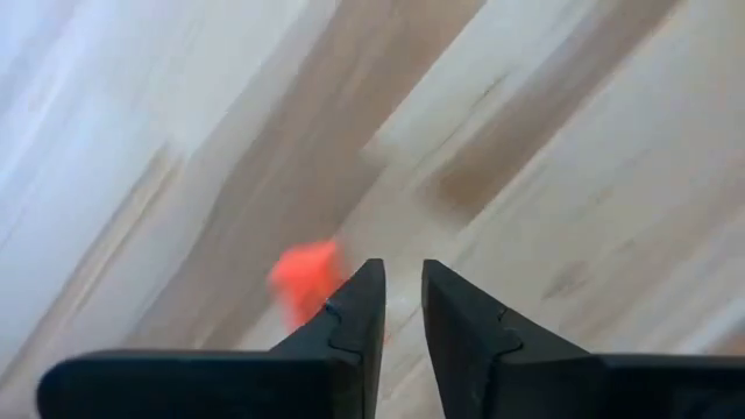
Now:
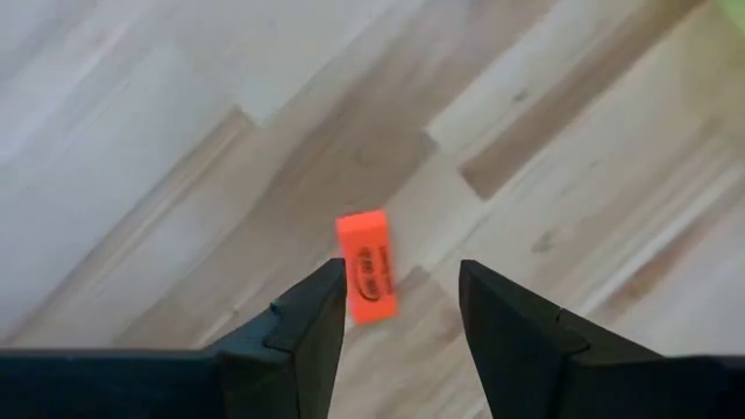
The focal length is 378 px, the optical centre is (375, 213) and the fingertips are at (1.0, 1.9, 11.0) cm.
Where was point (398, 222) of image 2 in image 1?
[356, 254]
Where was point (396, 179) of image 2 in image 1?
[347, 202]
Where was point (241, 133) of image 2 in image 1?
[172, 171]
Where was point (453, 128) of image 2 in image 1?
[413, 129]
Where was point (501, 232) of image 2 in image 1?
[495, 268]
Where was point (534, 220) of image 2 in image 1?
[543, 255]
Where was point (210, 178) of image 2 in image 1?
[143, 227]
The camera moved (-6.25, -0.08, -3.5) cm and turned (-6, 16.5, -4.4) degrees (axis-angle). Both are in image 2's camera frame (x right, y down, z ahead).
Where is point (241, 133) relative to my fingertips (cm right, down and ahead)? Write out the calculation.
In image 1: (172, 171)
Lens distortion: small
With the camera's turn undone = (172, 171) rotated by (6, -16.5, 4.4) degrees = (0, 90)
Parallax in x = 0 − 241 = -241 px
Pixels from centre = 0 − 375 = -375 px
Depth = (focal length × move right − pixels from centre × move ahead) / parallax = (378 × (-6.25) − (-375) × (-3.5)) / (-241) = (-2362.5 − 1312.5) / (-241) = -3675 / (-241) = 15.2 cm
Right of the camera = (x − centre x) × depth / focal length = (241 − 375) × 15.2 / 378 = -5.4 cm
Down from the camera = (y − centre y) × depth / focal length = (133 − 213) × 15.2 / 378 = -3.2 cm
From the fingertips = (right, down, depth) − fingertips = (-5.4, -3.2, 15.2) − (1.0, 1.9, 11.0) = (-6.4, -5.1, 4.2) cm
If I closed now, would that point be between the fingertips? no
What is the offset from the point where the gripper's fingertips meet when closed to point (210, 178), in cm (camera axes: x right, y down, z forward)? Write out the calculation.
In image 1: (143, 227)
Lens distortion: small
With the camera's turn undone = (143, 227) rotated by (6, -16.5, 4.4) degrees = (-46, 158)
Parallax in x = -46 − 210 = -256 px
Pixels from centre = -46 − 375 = -421 px
Depth = (focal length × move right − pixels from centre × move ahead) / parallax = (378 × (-6.25) − (-421) × (-3.5)) / (-256) = (-2362.5 − 1473.5) / (-256) = -3836 / (-256) = 15.0 cm
Right of the camera = (x − centre x) × depth / focal length = (210 − 375) × 15.0 / 378 = -6.5 cm
Down from the camera = (y − centre y) × depth / focal length = (178 − 213) × 15.0 / 378 = -1.4 cm
From the fingertips = (right, down, depth) − fingertips = (-6.5, -1.4, 15.0) − (1.0, 1.9, 11.0) = (-7.5, -3.3, 4.0) cm
If I closed now, would that point be between the fingertips? no
